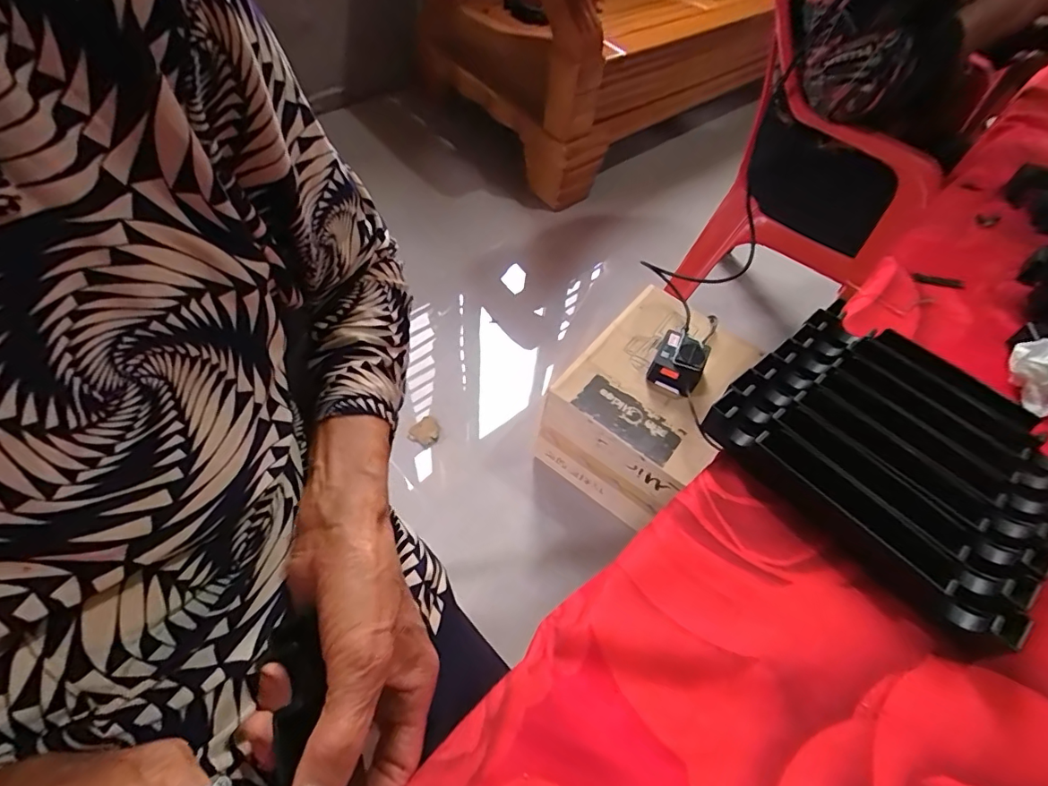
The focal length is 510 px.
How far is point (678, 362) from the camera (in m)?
0.758
